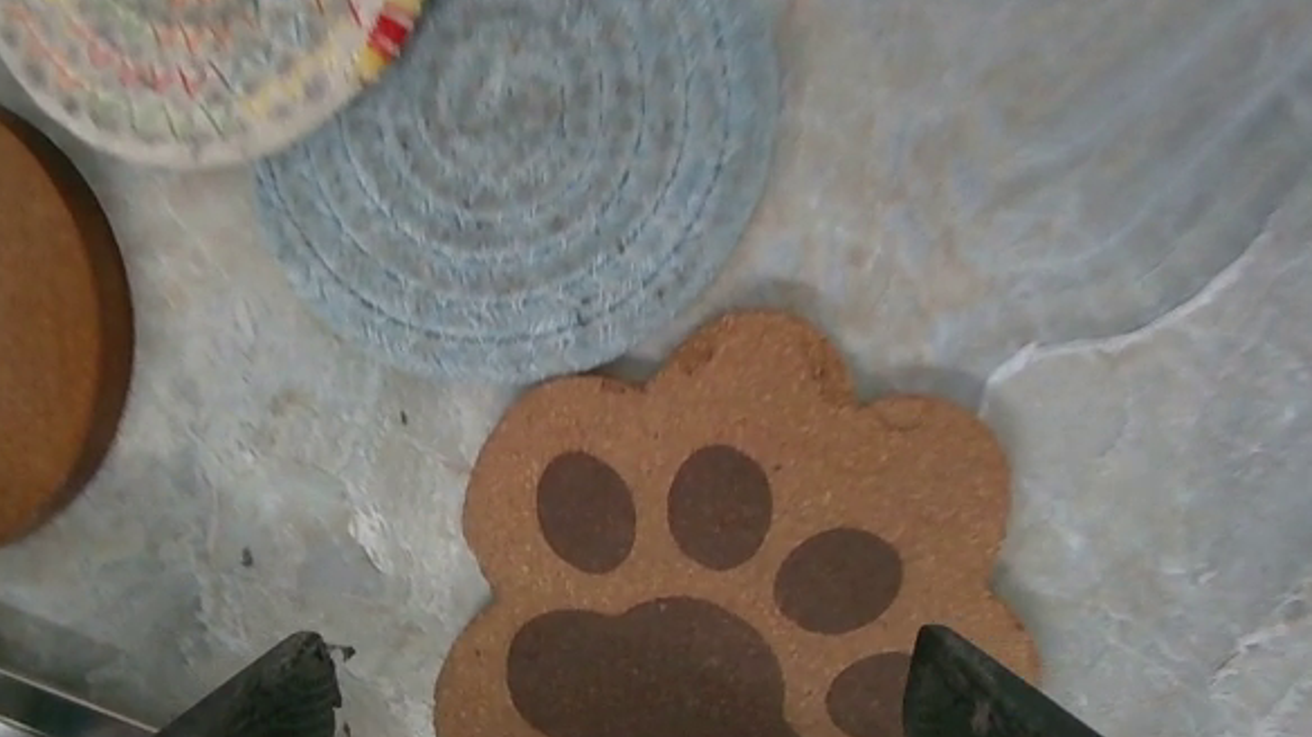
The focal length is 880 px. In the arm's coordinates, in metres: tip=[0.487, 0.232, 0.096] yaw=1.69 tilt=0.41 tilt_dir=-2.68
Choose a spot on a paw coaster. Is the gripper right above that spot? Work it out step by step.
Paw coaster: pixel (729, 601)
Spot straight below the gripper: (675, 504)
Offset right in the picture ≈ 0.011 m
Offset up in the picture ≈ -0.018 m
Picture right, in the arm's axes = (cos(yaw), sin(yaw)) = (cos(1.69), sin(1.69)) = (-0.119, 0.993)
Picture up, in the arm's axes = (-sin(yaw), cos(yaw)) = (-0.993, -0.119)
Move = offset right × picture right + offset up × picture up = 0.011 × (-0.119, 0.993) + (-0.018) × (-0.993, -0.119) = (0.017, 0.013) m
Goal = tip + move = (0.487, 0.232) + (0.017, 0.013) = (0.504, 0.245) m
Distance to move = √(0.017² + 0.013²) = 0.021 m
Lined up (within 0.02 m)? 0.021 ≥ 0.02, so no
